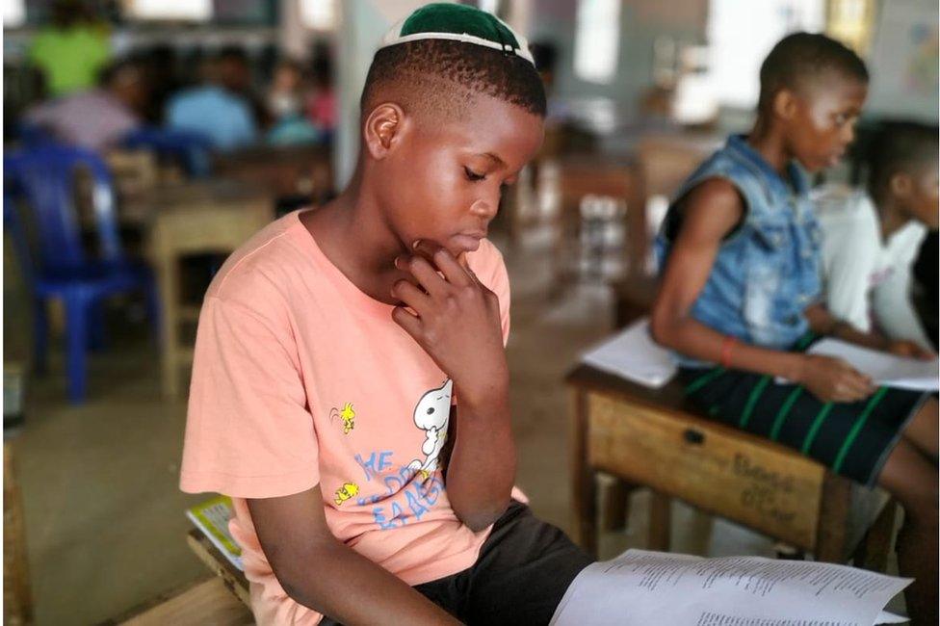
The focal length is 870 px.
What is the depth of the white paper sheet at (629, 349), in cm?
192.3
